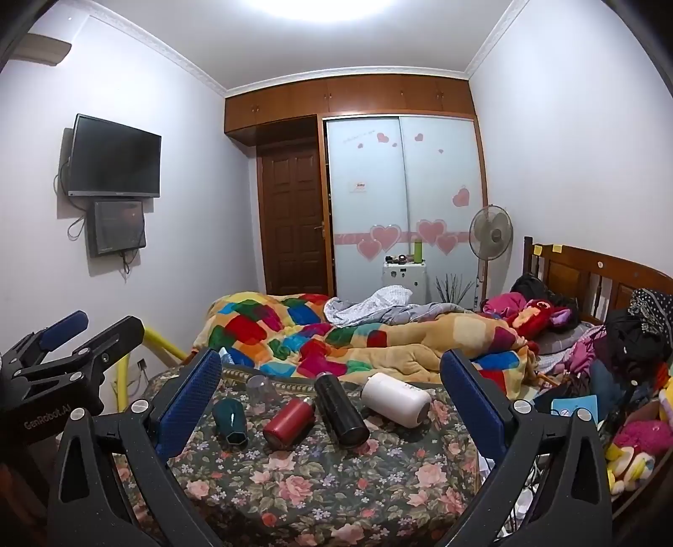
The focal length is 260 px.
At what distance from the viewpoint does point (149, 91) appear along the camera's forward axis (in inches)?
44.23

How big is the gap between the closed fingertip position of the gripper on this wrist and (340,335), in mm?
958

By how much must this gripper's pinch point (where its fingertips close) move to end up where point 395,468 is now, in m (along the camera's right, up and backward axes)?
(0.118, -0.298, -0.227)

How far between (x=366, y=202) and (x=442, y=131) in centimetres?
104.2

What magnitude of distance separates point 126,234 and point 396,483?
5.236 feet

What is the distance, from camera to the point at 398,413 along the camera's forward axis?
1.451 feet

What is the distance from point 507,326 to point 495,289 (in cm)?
148.2

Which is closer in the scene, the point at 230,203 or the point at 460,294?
the point at 460,294

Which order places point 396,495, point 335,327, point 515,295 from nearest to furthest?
point 396,495 < point 335,327 < point 515,295

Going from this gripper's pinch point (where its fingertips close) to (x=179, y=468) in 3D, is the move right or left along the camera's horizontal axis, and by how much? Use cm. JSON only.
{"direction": "left", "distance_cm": 29.2}

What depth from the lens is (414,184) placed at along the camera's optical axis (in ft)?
7.11

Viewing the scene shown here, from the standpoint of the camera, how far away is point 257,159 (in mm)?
2919

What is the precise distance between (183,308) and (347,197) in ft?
5.56

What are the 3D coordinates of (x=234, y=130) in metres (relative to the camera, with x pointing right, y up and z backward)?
(-0.968, 1.534, -2.260)

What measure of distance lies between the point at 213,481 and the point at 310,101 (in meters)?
2.73

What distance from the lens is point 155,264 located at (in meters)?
1.47

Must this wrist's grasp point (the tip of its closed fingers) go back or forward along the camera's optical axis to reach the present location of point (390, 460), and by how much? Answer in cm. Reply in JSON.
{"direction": "forward", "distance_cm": 24.7}

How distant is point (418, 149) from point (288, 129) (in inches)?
54.16

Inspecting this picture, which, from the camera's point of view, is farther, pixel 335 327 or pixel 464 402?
pixel 335 327

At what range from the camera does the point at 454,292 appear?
2.26m

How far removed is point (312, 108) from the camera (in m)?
2.11

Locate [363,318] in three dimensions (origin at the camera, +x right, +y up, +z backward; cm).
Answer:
(15.8, -17.9, -114.0)

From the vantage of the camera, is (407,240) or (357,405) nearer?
(357,405)

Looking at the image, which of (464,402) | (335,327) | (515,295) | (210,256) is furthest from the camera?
(210,256)

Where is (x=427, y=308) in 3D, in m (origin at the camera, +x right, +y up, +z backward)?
(0.410, -0.125, -1.018)

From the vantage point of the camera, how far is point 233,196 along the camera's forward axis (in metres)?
2.59

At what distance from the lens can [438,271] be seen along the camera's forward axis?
7.460 feet
